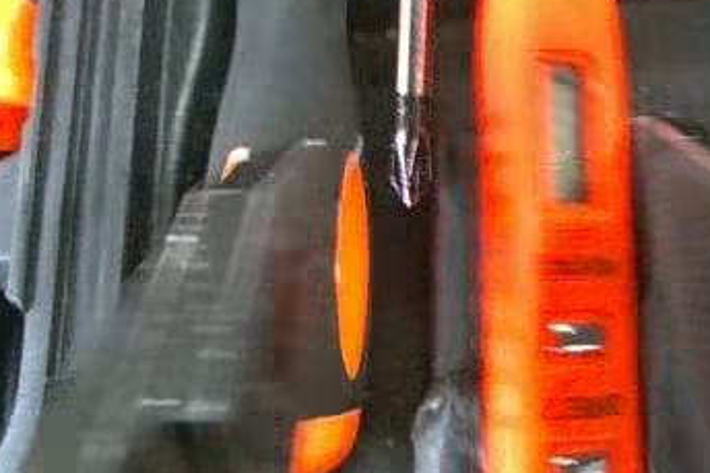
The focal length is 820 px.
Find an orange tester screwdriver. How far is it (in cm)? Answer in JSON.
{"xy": [560, 381], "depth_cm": 9.1}
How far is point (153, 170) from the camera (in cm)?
11.2
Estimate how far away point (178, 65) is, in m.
0.12
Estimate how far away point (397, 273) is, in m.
0.11
